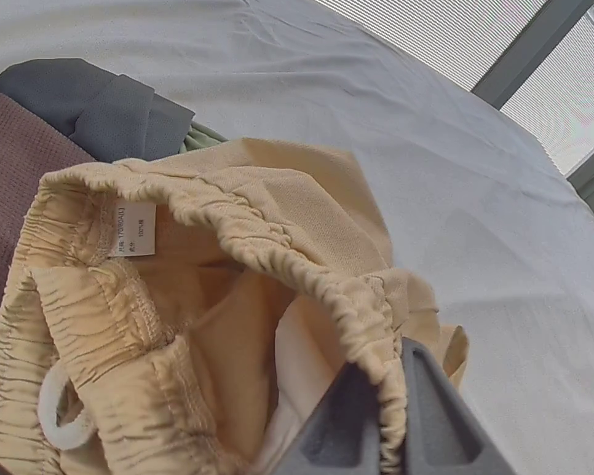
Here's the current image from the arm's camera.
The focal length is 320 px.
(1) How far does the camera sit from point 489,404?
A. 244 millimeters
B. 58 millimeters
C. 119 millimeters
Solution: A
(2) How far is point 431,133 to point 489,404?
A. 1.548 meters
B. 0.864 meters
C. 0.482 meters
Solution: C
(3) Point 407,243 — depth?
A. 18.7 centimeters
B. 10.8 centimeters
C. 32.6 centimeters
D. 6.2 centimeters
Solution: C
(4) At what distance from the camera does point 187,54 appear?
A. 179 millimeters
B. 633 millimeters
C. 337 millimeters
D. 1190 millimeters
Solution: C
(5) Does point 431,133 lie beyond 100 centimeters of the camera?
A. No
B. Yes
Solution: A
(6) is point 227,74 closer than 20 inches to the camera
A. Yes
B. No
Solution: A
